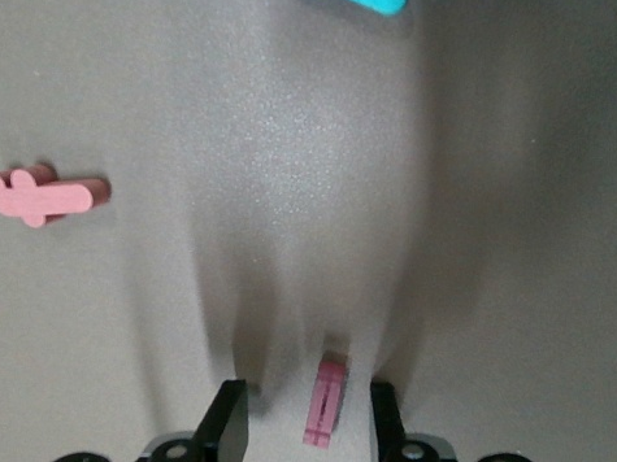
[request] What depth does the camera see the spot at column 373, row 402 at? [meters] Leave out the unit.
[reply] 0.144
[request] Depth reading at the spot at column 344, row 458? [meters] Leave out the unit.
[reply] 0.163
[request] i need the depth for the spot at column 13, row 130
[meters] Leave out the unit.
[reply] 0.150
